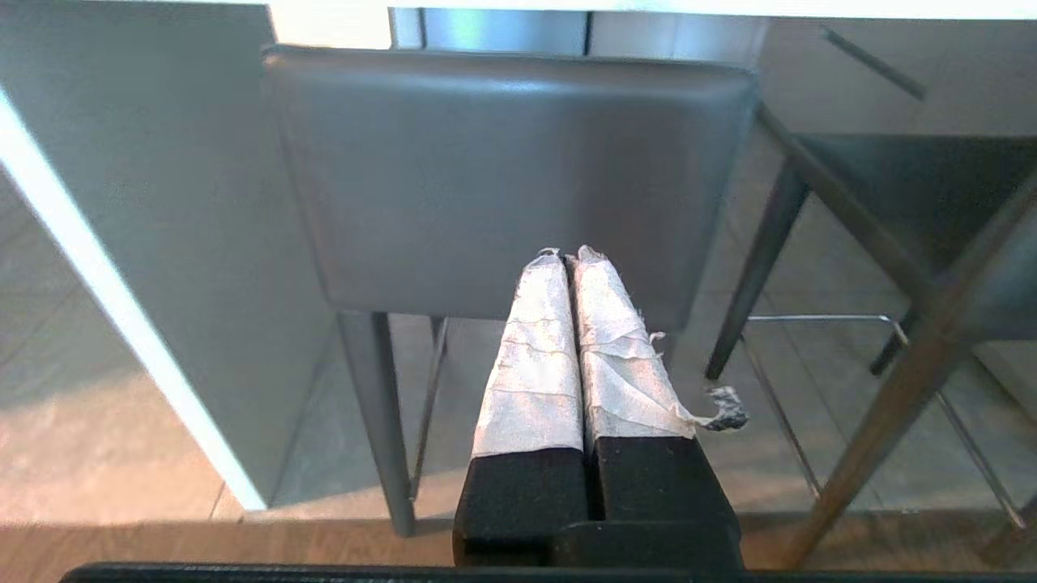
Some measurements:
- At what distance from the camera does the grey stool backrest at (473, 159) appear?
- ~42.0 cm
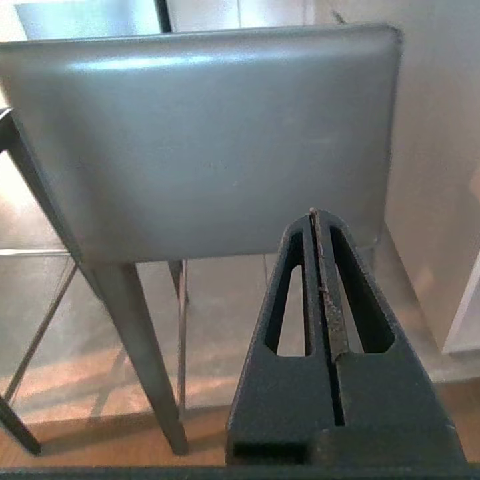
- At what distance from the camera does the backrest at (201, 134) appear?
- ~42.0 cm
